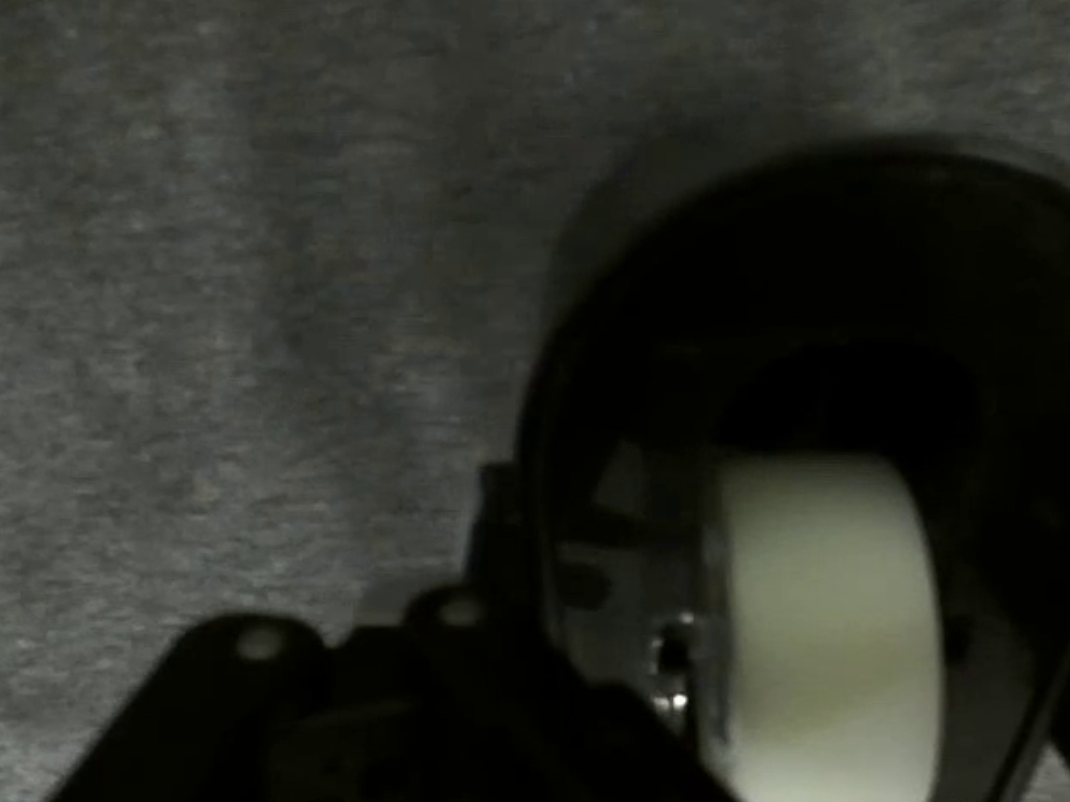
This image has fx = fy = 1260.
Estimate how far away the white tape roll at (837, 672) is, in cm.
13.3
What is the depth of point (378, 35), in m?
0.181
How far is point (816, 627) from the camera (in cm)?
13.4
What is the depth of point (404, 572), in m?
0.215
